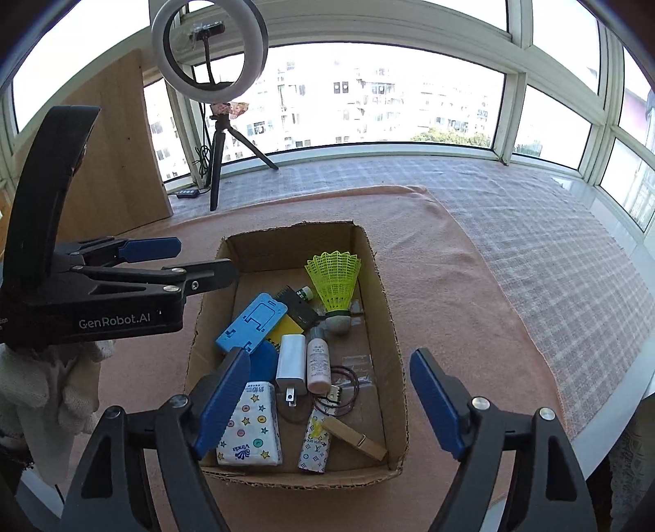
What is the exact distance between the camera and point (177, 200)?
0.518 meters

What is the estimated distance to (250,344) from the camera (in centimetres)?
23.1

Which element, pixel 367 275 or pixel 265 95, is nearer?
pixel 367 275

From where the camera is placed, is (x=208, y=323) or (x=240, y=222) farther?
(x=240, y=222)

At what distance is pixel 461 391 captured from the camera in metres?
0.077

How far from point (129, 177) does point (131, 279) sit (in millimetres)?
501

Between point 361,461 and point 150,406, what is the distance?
23.7cm

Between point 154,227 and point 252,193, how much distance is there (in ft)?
0.774

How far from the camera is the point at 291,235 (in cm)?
29.8

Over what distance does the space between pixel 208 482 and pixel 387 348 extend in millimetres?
219

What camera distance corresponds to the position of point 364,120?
552 millimetres

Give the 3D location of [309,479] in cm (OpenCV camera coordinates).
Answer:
(-1.5, 14.9, 14.9)

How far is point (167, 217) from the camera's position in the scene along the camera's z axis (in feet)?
1.540

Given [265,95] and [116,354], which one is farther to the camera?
[265,95]

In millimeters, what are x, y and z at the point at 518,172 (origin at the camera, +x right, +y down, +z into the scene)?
(608, -360, 582)

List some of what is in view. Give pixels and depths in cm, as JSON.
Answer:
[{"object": "small pink bottle", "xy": [318, 364], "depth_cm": 22.0}, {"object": "clothespin", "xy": [356, 438], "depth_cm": 18.1}, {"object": "white charger", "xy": [292, 364], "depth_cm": 20.6}, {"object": "yellow shuttlecock", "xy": [333, 278], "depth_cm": 26.0}, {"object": "tissue pack", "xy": [249, 426], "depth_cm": 17.7}]

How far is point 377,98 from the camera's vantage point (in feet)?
1.670

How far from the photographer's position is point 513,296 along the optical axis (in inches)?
11.41
